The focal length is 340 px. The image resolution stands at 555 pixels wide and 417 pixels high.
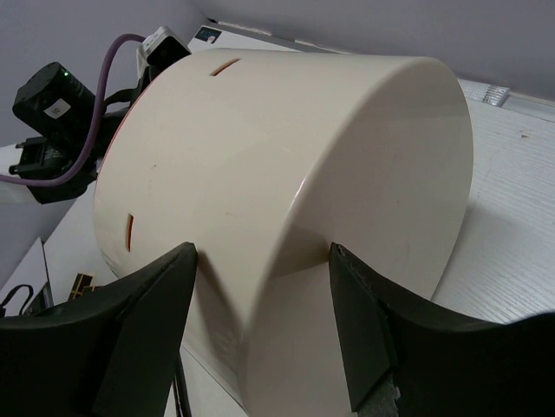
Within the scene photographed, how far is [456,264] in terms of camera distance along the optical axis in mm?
313

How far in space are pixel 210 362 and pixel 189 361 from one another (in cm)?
33.1

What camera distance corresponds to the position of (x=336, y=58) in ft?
0.569

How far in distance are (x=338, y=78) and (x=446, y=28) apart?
0.280m

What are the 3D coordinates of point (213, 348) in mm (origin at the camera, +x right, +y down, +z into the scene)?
(-28, 58, 147)

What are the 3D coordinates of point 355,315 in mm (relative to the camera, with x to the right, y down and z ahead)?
(23, 31, 102)

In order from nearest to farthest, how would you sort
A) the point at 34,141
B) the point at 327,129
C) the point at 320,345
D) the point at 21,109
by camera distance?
the point at 327,129, the point at 320,345, the point at 21,109, the point at 34,141

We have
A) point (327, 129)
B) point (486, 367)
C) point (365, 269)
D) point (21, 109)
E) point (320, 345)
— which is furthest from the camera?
point (21, 109)

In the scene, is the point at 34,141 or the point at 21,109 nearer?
the point at 21,109

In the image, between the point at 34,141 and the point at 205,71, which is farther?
the point at 34,141

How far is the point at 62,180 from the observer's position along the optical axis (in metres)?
0.396

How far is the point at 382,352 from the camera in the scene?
77 mm

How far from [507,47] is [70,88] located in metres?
0.437

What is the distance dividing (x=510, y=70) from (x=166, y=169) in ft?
1.171

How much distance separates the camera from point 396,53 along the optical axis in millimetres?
447

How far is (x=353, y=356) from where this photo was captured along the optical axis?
0.348 feet

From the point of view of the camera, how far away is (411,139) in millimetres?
171

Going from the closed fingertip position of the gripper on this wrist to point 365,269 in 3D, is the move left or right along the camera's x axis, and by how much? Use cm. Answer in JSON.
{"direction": "right", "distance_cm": 3.5}

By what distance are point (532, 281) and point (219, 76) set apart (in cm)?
29.0

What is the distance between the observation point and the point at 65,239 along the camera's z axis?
81.6cm

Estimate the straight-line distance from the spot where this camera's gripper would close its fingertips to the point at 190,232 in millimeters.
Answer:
35

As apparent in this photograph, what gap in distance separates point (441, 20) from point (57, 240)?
912mm

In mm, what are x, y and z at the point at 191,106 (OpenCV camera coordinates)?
(-49, -60, 191)

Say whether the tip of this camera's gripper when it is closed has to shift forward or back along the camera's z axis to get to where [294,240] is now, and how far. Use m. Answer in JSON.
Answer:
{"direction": "back", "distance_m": 0.020}

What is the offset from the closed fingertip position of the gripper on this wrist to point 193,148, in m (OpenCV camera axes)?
(-0.036, -0.049, 0.020)

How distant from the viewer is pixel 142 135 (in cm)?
20.5

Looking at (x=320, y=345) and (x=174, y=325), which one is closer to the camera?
(x=174, y=325)
